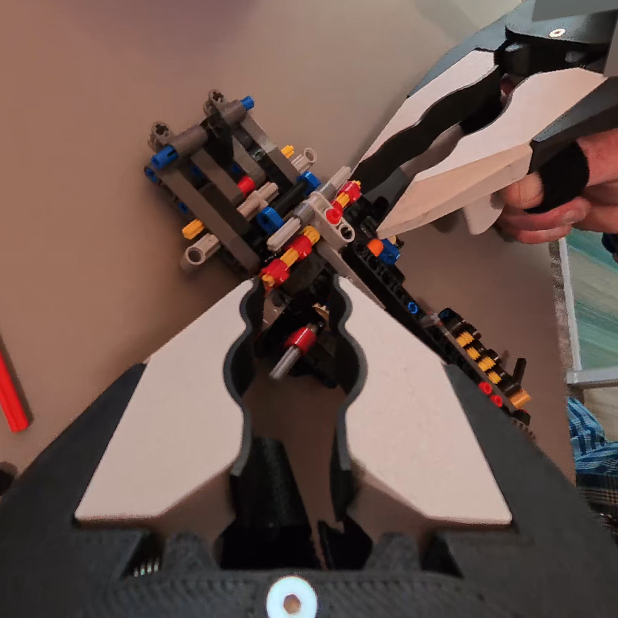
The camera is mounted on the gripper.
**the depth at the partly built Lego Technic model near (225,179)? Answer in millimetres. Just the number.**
159

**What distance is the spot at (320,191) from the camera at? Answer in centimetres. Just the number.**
16.0

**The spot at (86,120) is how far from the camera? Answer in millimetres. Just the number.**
149

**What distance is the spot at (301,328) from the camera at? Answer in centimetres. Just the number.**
15.5

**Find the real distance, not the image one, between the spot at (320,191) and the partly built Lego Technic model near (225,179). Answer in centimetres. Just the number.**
3.8

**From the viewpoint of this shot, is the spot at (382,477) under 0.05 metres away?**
nope

